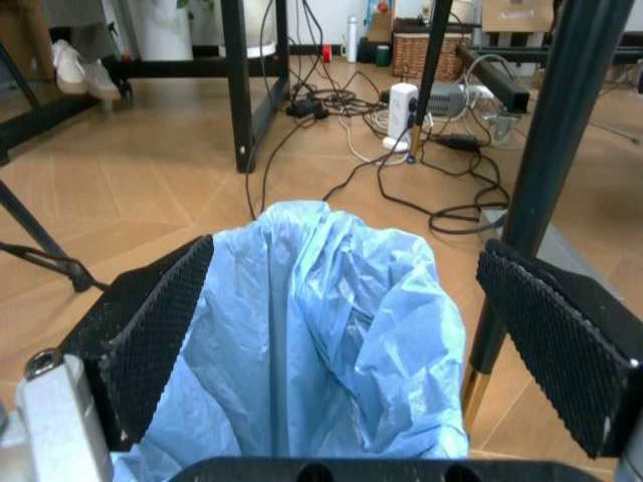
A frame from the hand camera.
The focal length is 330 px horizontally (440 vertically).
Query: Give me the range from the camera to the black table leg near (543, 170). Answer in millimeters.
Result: 297 mm
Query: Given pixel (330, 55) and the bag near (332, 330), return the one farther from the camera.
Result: pixel (330, 55)
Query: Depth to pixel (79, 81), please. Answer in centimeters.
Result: 127.5 cm
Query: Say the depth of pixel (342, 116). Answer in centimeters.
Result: 141.0 cm
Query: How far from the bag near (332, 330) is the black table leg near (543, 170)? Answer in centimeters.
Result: 22.2 cm
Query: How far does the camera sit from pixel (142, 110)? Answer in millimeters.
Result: 1532 mm
